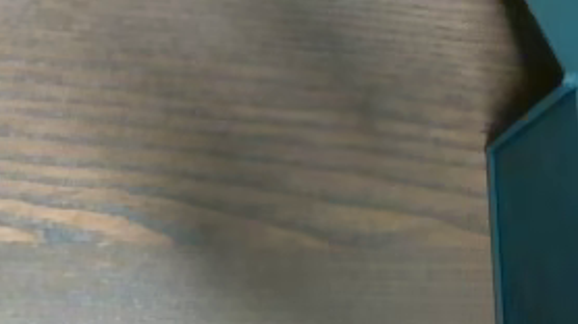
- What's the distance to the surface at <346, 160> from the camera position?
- about 33.7 centimetres
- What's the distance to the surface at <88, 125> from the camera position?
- about 32.4 centimetres
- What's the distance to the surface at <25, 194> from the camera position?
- about 31.0 centimetres
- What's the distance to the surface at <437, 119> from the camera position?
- about 35.1 centimetres
